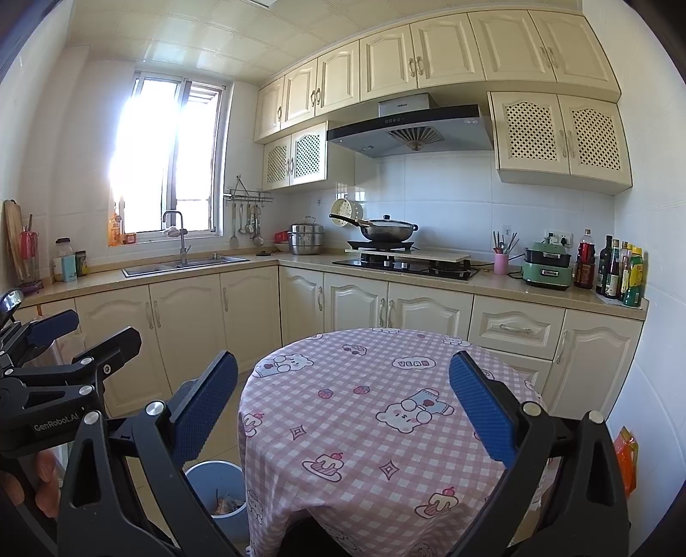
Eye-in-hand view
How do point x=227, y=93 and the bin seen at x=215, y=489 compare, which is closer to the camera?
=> the bin seen at x=215, y=489
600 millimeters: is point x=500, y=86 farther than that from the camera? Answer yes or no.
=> yes
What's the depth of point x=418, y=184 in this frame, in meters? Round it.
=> around 1.63 meters
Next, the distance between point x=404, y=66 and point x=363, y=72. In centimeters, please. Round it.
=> around 28 centimeters
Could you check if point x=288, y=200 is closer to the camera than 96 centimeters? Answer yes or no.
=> no
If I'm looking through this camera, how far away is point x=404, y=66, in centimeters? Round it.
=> around 110 centimeters
